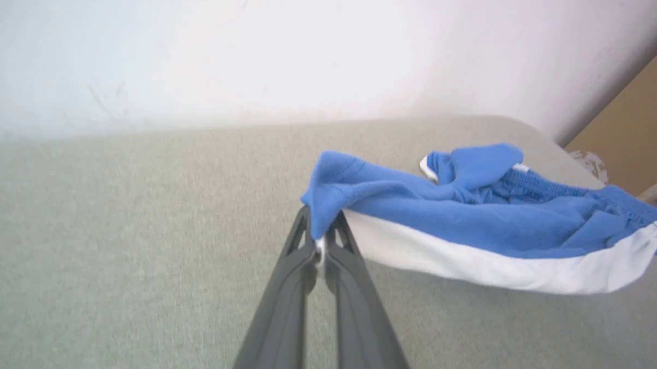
camera to the surface at (244, 224) distance pls
Use cm. Number only.
Answer:
26.2
Please verify whether the lens is less than 20 centimeters from the surface at (432, 284).
Answer:
nope
Judging from the image, how far is the surface at (363, 104) from the surface at (244, 224), in cm? Number only.
Answer:
40.7
Report the depth value at the surface at (360, 123). Use cm. Number only.
Answer:
44.1
Find the distance between the surface at (354, 136) and the camera. Use cm. Number only.
Answer:
40.7
Estimate how far the surface at (354, 136) lies from the surface at (133, 311) in the physical scene. Use cm. Number only.
Answer:
32.8
